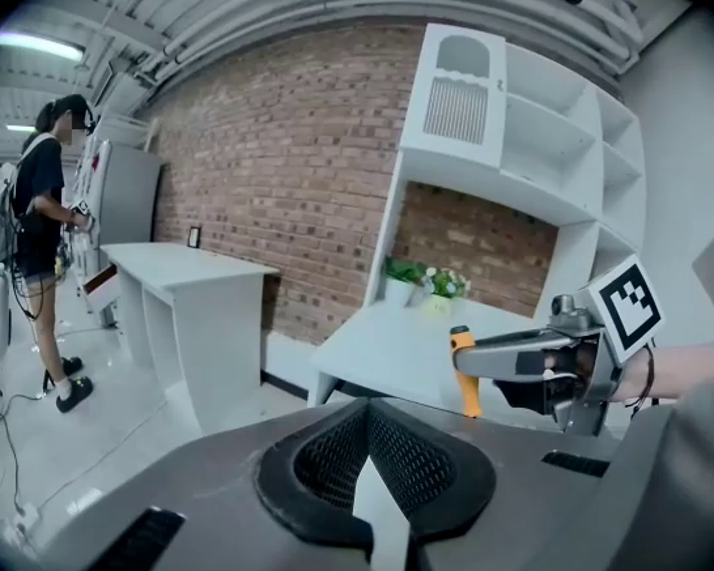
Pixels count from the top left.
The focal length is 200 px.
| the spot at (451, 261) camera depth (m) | 0.811 |
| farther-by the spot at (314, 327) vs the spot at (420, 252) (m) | 0.181 |
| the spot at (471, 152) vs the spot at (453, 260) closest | spot at (471, 152) |
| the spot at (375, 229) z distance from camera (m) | 0.880 |
